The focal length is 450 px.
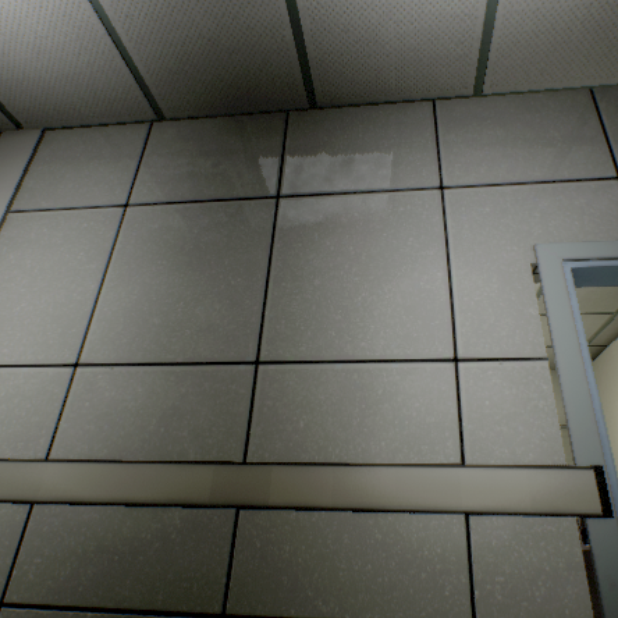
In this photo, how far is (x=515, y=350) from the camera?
1.90m

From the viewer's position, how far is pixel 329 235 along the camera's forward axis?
2.39 metres

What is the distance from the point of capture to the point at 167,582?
1.77 meters

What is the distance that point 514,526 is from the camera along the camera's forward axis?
1599mm

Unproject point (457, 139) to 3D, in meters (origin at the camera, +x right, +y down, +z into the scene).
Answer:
(0.87, -0.98, 2.53)

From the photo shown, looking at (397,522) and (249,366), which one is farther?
(249,366)

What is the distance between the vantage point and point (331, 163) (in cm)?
262

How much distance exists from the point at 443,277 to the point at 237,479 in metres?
1.31

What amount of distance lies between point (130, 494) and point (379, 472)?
1036 millimetres

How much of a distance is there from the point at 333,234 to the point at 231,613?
1.74 meters

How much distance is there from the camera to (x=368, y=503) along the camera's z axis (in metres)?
1.70

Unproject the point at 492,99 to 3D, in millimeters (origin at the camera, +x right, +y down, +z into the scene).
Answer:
(1115, -1264, 2625)

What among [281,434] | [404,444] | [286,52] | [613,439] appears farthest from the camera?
[613,439]

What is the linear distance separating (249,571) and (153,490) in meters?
0.51

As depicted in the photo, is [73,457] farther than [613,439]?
No

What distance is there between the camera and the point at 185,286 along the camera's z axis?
7.91 feet

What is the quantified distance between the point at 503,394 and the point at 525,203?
1049 millimetres

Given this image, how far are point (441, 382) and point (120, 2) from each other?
248 centimetres

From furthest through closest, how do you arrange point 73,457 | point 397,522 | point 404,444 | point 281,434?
1. point 73,457
2. point 281,434
3. point 404,444
4. point 397,522

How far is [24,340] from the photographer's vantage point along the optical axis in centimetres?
245

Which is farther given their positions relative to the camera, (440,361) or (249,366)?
(249,366)

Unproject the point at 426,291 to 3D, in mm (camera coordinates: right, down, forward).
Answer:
(578, -82, 2121)

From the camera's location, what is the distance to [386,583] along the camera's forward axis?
161 cm
